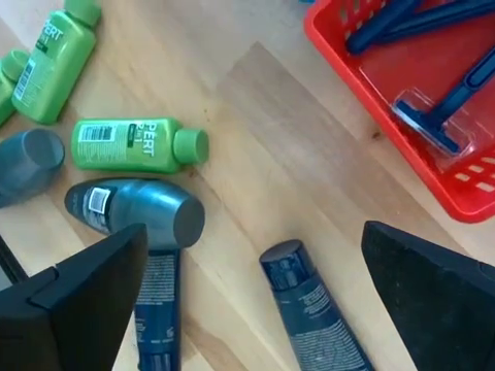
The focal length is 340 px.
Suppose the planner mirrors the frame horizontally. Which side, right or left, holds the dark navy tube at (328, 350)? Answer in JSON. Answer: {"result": "left"}
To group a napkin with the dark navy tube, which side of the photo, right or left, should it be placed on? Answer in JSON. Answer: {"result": "right"}
